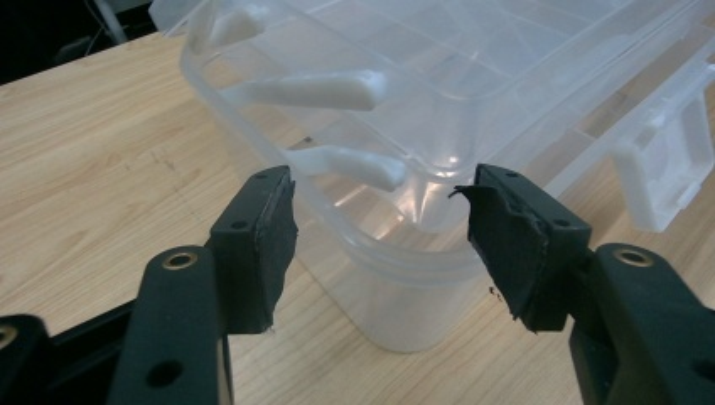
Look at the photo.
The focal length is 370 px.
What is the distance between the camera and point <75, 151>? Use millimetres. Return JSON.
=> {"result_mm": 294}
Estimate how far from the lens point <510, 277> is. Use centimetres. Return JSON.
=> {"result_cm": 8.7}
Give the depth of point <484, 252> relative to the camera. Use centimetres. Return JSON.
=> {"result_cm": 9.6}
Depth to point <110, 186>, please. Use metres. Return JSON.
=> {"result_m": 0.268}
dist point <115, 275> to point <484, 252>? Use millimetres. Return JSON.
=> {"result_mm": 221}
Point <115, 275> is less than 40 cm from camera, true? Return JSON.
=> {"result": true}
